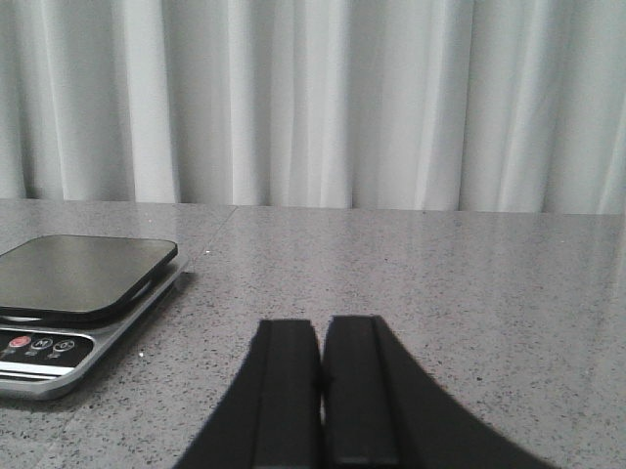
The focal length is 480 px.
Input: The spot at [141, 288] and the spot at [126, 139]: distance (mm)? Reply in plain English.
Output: Straight-line distance, the spot at [141, 288] to the spot at [126, 139]: 455 mm.
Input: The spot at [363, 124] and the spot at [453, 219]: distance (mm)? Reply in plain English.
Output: Straight-line distance, the spot at [363, 124] to the spot at [453, 219]: 191 mm.
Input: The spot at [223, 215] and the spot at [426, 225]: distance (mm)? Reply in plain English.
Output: Straight-line distance, the spot at [223, 215] to the spot at [426, 225]: 281 mm.
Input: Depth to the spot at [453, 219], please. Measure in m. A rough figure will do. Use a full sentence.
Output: The camera is separated from the spot at [453, 219] by 0.68 m.
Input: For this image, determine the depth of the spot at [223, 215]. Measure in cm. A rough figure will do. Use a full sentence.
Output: The z-distance from the camera to the spot at [223, 215] is 67 cm.
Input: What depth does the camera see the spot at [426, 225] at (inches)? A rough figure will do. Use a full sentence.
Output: The spot at [426, 225] sits 26 in from the camera.
